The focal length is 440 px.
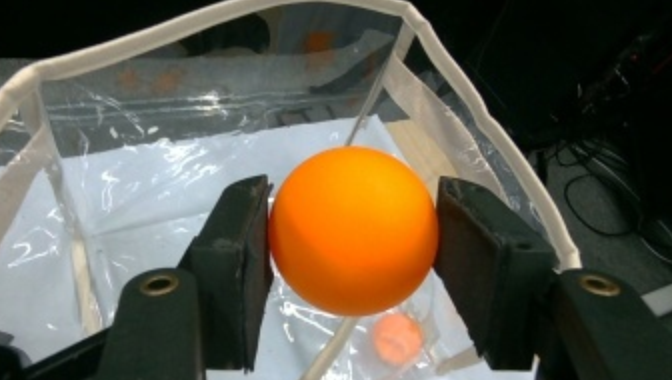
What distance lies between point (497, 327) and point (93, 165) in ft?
1.296

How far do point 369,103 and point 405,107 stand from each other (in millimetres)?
49

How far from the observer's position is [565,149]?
5.442 ft

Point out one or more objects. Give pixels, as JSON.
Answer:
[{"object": "orange ball", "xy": [355, 229]}]

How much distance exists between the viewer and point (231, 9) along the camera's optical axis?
0.225 metres

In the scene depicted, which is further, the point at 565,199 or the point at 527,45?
the point at 565,199

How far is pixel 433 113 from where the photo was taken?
293mm

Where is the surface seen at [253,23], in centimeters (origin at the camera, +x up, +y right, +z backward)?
(9.9, -4.9, -25.4)

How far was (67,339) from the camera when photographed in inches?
11.73

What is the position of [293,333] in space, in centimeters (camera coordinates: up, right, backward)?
(-11.4, -3.5, -34.8)

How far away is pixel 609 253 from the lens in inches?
55.46

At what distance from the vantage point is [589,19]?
48.67 inches

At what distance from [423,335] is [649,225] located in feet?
5.021

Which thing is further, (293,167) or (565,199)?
(565,199)

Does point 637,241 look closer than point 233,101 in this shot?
No

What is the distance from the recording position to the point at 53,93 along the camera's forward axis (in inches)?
8.41

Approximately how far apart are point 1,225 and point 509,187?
10.16 inches

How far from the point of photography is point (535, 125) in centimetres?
153.8
